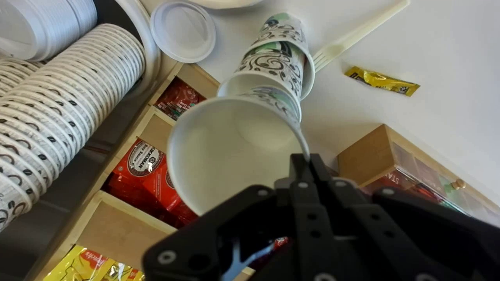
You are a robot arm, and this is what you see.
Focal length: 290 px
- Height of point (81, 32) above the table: 6.1 cm
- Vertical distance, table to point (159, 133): 15.4 cm
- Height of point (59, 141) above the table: 22.3 cm
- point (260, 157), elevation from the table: 25.2 cm
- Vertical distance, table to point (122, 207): 26.7 cm
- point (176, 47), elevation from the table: 1.6 cm
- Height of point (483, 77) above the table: 0.0 cm
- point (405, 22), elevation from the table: 0.0 cm
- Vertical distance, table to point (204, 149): 26.5 cm
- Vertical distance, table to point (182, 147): 27.5 cm
